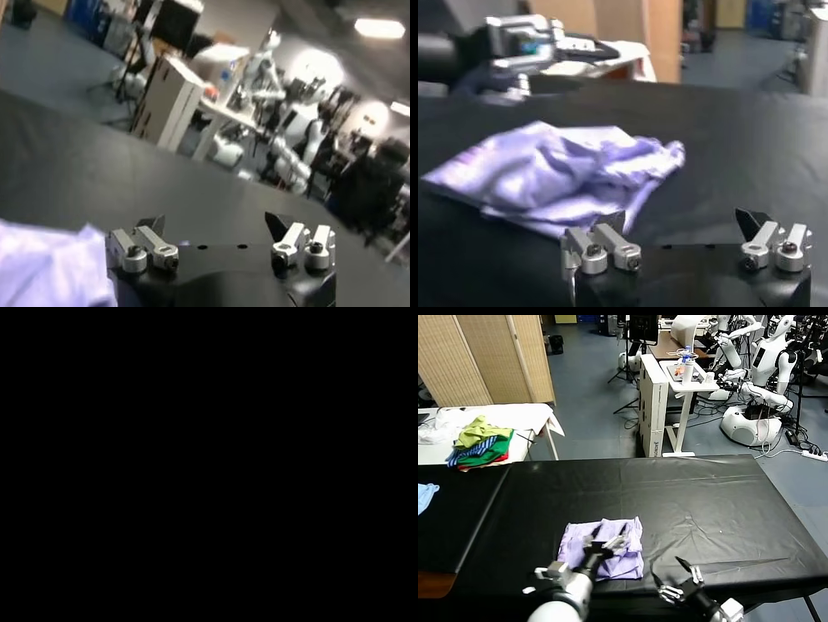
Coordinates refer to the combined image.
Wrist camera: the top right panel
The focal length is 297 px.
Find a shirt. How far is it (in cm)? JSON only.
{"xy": [553, 174], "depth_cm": 30.7}
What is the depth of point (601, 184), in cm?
33.5
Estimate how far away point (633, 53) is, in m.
1.301
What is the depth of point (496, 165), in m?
0.374
